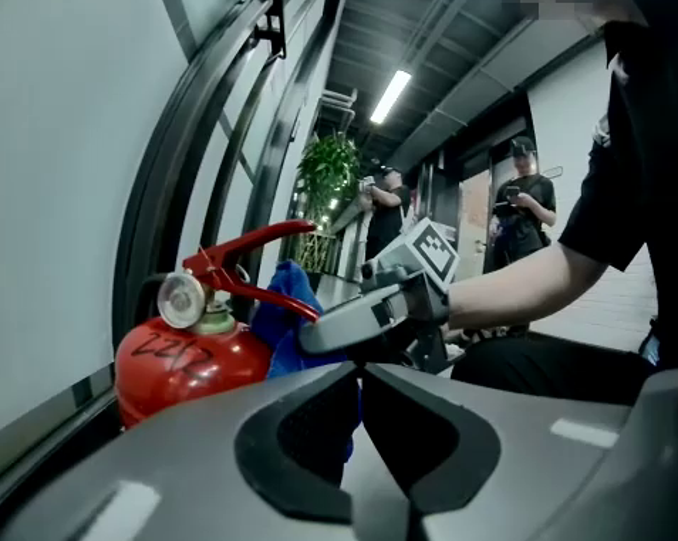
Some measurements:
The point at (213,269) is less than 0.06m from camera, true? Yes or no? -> No.
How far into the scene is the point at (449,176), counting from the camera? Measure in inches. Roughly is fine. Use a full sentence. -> Along the camera's viewing axis, the point at (449,176) is 139in out.
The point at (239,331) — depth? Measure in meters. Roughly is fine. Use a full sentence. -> In this image, the depth of the point at (239,331) is roughly 0.16m.
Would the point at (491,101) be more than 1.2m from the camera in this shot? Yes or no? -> Yes.
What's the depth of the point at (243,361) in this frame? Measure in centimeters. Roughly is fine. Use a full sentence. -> From the lens, the point at (243,361) is about 14cm away.
